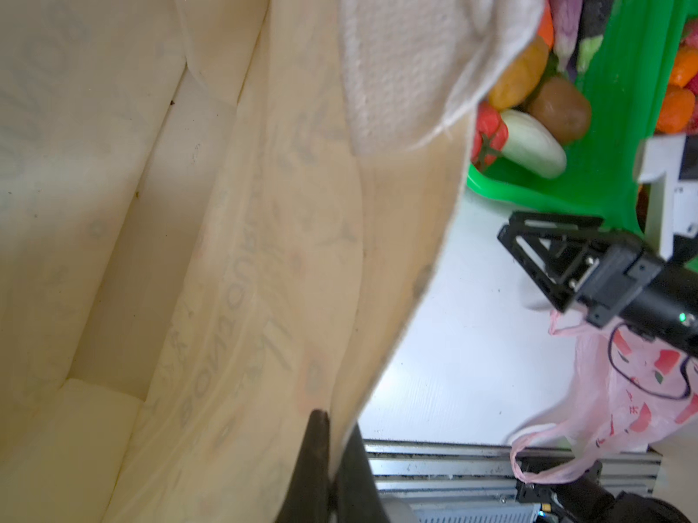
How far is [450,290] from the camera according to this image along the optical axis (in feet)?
1.334

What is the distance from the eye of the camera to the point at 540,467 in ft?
1.652

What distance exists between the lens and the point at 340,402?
78 millimetres

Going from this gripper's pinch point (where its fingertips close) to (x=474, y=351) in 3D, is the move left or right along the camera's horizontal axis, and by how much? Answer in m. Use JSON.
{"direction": "right", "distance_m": 0.186}

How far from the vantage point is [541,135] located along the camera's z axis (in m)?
0.358

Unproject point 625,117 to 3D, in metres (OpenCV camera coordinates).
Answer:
(0.318, -0.156, 0.354)

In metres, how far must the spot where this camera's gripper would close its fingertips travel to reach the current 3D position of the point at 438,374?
0.360

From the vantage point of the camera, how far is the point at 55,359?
247 millimetres

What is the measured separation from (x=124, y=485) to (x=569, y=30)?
63.6cm

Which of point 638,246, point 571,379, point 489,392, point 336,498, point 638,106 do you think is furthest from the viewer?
point 571,379

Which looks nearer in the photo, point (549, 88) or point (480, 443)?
point (549, 88)

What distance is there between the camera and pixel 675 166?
0.226 metres

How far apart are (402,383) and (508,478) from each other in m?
0.270

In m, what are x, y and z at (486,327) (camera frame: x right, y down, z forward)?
(0.199, 0.089, 0.436)

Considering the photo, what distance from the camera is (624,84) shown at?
356 millimetres

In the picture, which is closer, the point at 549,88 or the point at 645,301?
the point at 645,301

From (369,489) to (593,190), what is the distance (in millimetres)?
459

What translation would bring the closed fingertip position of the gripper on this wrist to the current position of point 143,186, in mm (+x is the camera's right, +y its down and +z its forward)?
(-189, -117, 170)

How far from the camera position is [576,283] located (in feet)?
0.789

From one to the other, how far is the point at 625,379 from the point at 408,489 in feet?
1.381

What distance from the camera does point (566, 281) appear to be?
248 mm

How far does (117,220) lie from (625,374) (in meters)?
0.767

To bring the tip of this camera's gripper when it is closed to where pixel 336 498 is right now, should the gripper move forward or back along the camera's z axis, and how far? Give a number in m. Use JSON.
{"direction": "back", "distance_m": 0.029}

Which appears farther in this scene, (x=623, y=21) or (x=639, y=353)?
(x=639, y=353)

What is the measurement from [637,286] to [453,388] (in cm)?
26.1

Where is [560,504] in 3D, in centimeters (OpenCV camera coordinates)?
(35.0, 37.7, 50.3)

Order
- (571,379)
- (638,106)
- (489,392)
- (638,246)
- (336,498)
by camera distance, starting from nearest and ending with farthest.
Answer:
(336,498) < (638,246) < (638,106) < (489,392) < (571,379)
